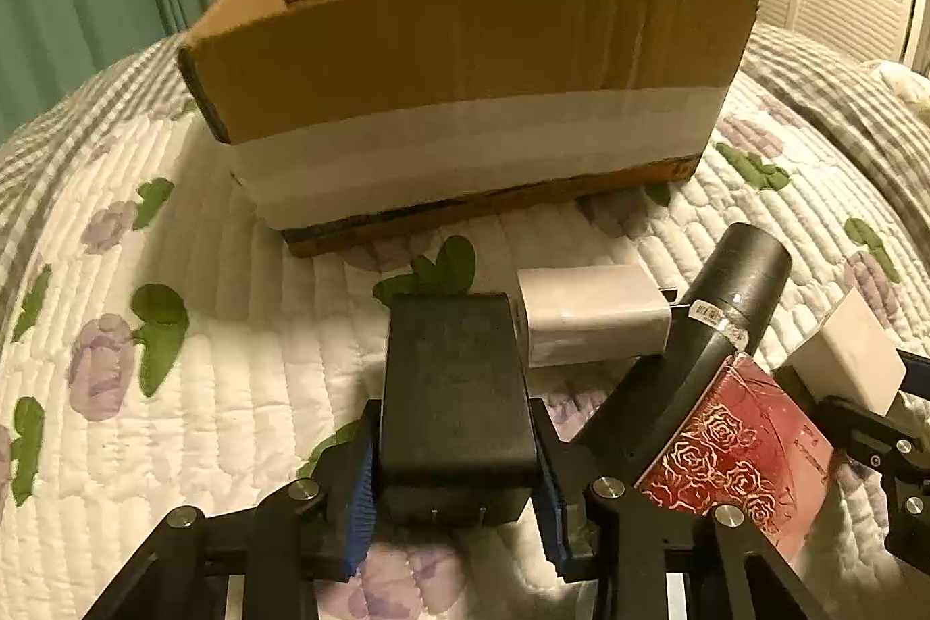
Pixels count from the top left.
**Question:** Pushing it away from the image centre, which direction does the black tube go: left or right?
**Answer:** right

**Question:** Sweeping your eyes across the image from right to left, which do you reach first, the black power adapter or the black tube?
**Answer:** the black tube

